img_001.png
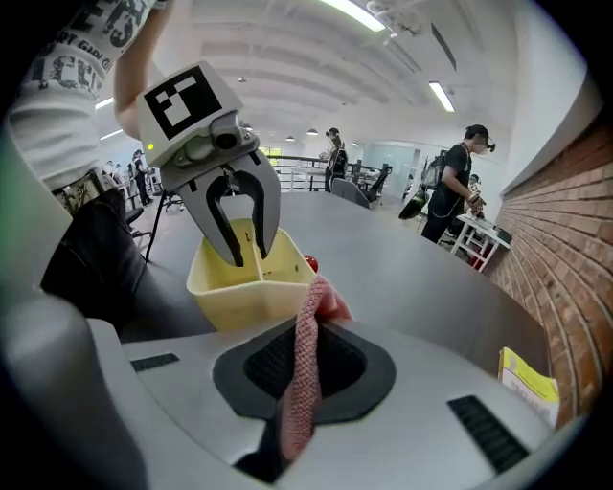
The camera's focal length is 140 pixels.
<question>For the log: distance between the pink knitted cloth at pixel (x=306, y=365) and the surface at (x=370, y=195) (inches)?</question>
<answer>132.9 inches</answer>
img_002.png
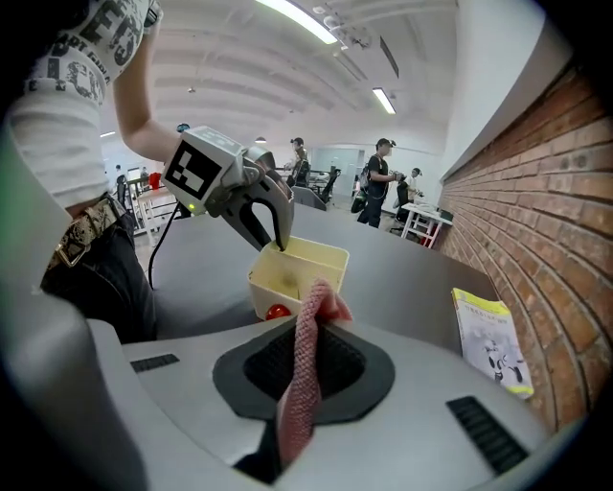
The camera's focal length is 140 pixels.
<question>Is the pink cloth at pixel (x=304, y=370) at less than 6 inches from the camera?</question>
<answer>yes</answer>
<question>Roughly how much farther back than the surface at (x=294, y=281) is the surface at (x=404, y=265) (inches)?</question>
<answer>6.5 inches</answer>
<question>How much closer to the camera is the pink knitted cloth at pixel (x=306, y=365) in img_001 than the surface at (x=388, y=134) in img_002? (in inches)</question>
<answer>139.9 inches</answer>
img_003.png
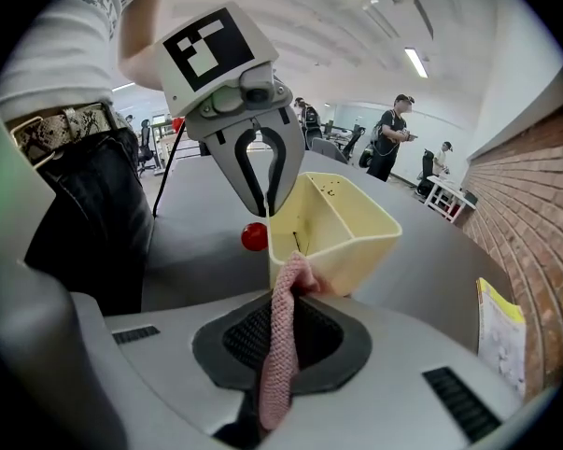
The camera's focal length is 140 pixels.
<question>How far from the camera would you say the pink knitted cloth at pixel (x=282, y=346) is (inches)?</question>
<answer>2.9 inches</answer>
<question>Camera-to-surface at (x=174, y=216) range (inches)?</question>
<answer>9.8 inches</answer>
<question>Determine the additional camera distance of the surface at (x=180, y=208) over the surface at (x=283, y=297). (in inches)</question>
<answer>7.2 inches</answer>
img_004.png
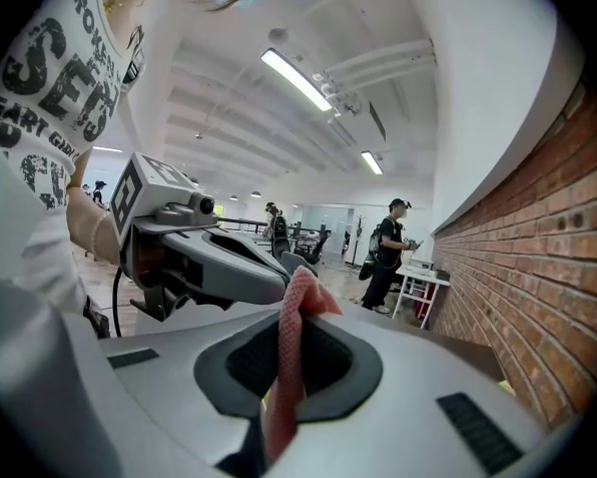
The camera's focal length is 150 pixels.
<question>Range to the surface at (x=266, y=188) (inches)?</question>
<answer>209.1 inches</answer>
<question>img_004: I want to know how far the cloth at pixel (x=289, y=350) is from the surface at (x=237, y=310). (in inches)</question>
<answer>20.0 inches</answer>
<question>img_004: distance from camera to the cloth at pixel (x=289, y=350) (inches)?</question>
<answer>3.1 inches</answer>
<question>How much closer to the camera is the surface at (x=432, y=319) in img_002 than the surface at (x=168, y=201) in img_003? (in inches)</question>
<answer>2.8 inches</answer>
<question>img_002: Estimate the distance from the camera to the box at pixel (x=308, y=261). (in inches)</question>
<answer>8.4 inches</answer>
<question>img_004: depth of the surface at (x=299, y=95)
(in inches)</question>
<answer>81.3 inches</answer>
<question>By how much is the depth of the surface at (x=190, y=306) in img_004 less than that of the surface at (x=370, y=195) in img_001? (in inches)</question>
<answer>98.7 inches</answer>
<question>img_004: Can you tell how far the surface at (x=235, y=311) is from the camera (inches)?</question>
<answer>19.2 inches</answer>
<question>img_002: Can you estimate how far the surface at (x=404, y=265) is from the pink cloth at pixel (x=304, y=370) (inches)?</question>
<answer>17.3 inches</answer>
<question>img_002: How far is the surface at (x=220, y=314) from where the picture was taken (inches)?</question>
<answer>8.2 inches</answer>
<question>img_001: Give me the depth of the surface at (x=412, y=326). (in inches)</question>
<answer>6.8 inches</answer>
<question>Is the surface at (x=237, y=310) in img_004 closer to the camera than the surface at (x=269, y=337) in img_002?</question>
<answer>no</answer>
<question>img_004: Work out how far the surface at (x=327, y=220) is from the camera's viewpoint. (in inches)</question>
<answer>210.6 inches</answer>
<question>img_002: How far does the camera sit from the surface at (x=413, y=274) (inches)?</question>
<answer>13.8 inches</answer>
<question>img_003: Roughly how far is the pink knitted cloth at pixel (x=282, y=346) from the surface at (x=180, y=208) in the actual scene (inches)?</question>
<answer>12.3 inches</answer>
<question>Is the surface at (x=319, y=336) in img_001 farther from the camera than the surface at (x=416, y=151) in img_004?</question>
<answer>no</answer>
